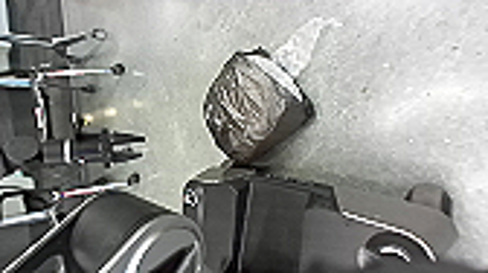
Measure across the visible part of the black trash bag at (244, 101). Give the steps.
Actual size ~ 25.3 cm
Edges: (218, 76), (280, 137)
Size in the image = sqrt((280 - 218)**2 + (137 - 76)**2) = 87 px
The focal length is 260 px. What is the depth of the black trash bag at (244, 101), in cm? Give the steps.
Distance from the camera = focal length * actual size / size in the image = 260 * 25.3 / 87 = 75.6 cm
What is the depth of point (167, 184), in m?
1.393
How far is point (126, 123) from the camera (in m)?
1.644
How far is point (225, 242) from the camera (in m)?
0.696
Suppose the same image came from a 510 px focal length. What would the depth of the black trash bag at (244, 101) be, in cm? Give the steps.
Distance from the camera = focal length * actual size / size in the image = 510 * 25.3 / 87 = 148.3 cm
